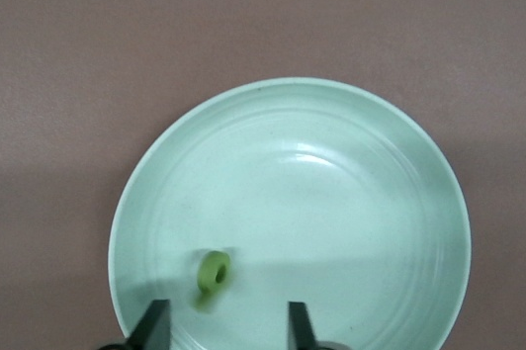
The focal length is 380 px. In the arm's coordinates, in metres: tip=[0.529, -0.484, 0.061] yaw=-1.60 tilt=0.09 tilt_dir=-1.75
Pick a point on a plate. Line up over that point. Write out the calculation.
Plate: at (368, 241)
Where the gripper would land: (225, 284)
Gap right in the image ≈ 0.085 m
Gap up in the image ≈ 0.022 m
Image right, in the arm's axes = (cos(yaw), sin(yaw)) = (cos(-1.60), sin(-1.60)) = (-0.029, -1.000)
Image up, in the arm's axes = (-sin(yaw), cos(yaw)) = (1.000, -0.029)
Move = gap right × image right + gap up × image up = 0.085 × (-0.029, -1.000) + 0.022 × (1.000, -0.029) = (0.020, -0.086) m
New position = tip + move = (0.529, -0.484) + (0.020, -0.086) = (0.549, -0.570) m
Distance to move = √(0.020² + (-0.086)²) = 0.088 m
Already lined up (within 0.02 m)? 0.088 ≥ 0.02, so no
